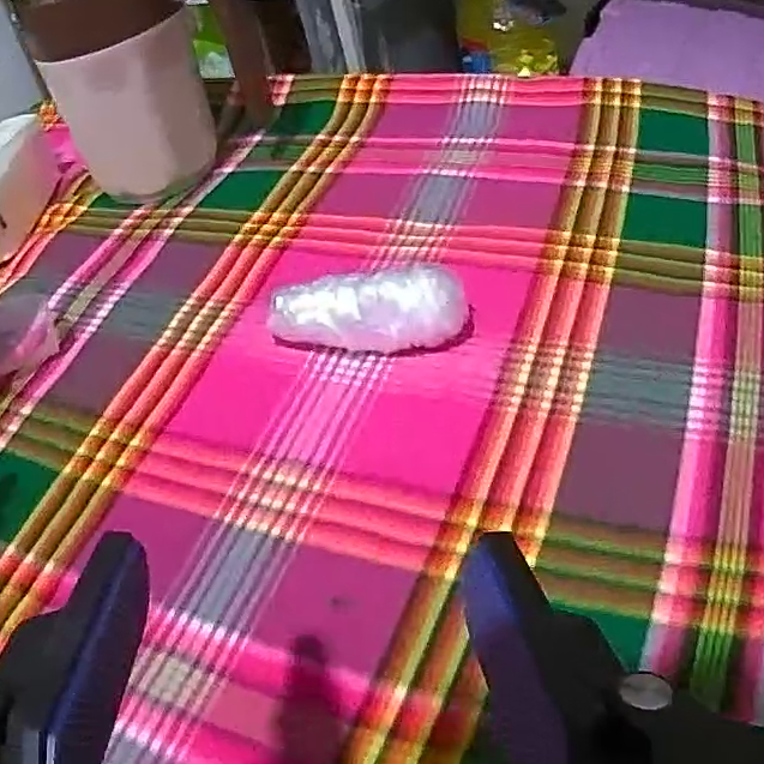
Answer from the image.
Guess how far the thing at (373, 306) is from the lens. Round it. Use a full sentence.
The camera is separated from the thing at (373, 306) by 26cm.
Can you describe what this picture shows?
A shiny, whitish, wrapped-looking bundle lies on a brightly coloured plaid cloth, with two dark gripper fingers in the foreground and a pale pink container at the upper left.
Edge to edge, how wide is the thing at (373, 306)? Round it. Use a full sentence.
Edge to edge, the thing at (373, 306) spans 3cm.
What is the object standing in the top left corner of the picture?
It is a pale pink, cup-like container with a brown upper part.
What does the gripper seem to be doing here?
It seems to be reaching toward an item on the table, perhaps to pick it up.
